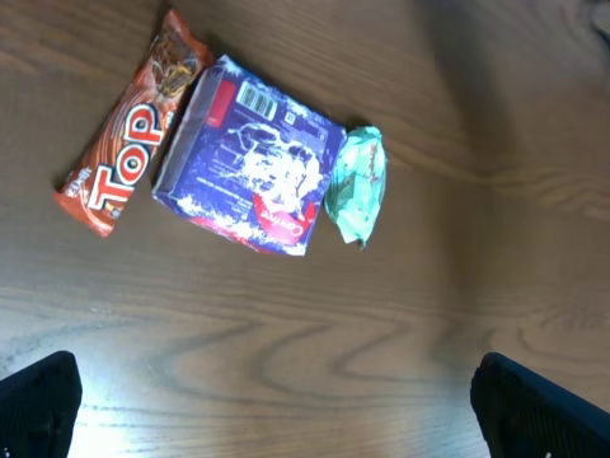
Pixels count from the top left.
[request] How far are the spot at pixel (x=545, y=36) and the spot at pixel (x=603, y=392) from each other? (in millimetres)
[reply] 582
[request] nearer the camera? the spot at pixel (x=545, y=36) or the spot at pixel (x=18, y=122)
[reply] spot at pixel (x=18, y=122)
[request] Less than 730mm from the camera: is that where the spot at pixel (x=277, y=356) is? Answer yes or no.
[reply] Yes.
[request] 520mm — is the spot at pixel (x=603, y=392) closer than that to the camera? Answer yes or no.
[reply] No.
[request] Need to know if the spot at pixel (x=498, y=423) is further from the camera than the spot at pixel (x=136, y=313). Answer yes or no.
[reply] No.
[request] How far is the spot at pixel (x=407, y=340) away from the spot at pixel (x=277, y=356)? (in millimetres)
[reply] 169
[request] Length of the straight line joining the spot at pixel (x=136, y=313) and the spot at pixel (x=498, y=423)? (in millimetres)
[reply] 305
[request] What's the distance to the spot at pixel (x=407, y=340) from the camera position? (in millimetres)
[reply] 489
